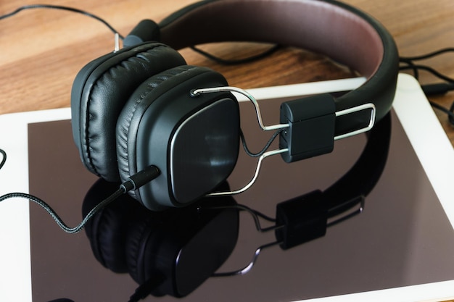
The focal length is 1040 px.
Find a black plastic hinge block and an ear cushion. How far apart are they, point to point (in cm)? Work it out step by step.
Black plastic hinge block: at (307, 127), depth ≈ 50.3 cm
Ear cushion: at (110, 99), depth ≈ 47.9 cm
Difference in the image plane ≈ 9.4 cm
Depth difference = 50.3 - 47.9 = 2.4 cm
Distance = sqrt(difference in the image plane^2 + depth difference^2) = sqrt(9.4^2 + 2.4^2) = 9.7 cm
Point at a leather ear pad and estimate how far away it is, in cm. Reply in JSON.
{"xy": [163, 124], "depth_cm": 47.0}
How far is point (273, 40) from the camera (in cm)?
65.5
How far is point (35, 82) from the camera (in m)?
0.632
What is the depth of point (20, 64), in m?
0.647
